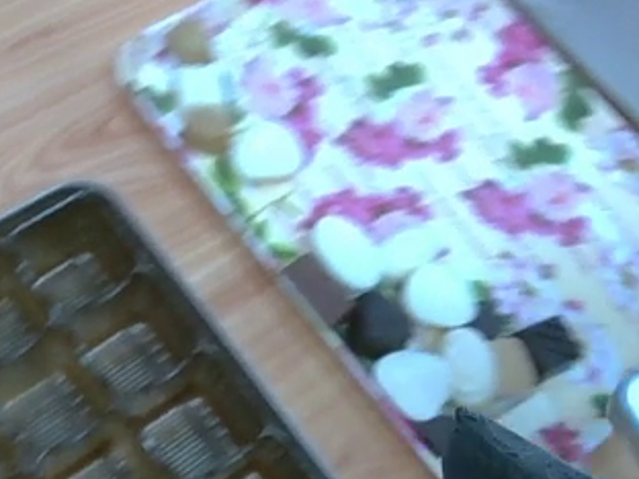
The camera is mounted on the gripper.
i need the depth for the point at (113, 340)
A) 1153 millimetres
B) 384 millimetres
C) 666 millimetres
D) 222 millimetres

B) 384 millimetres

Which is nearer in depth, the point at (119, 396) or the point at (392, 150)?
A) the point at (392, 150)
B) the point at (119, 396)

B) the point at (119, 396)

What depth would a depth sensor at the camera report for the point at (216, 240)?
A) 819 millimetres
B) 434 millimetres

B) 434 millimetres

The point at (427, 338) is how far from the camera?
A) 420 millimetres
B) 63 millimetres
C) 223 millimetres
D) 119 millimetres

A) 420 millimetres

If I'm looking through this camera, how far away is the point at (173, 191)?
A) 239 millimetres
B) 441 millimetres

B) 441 millimetres

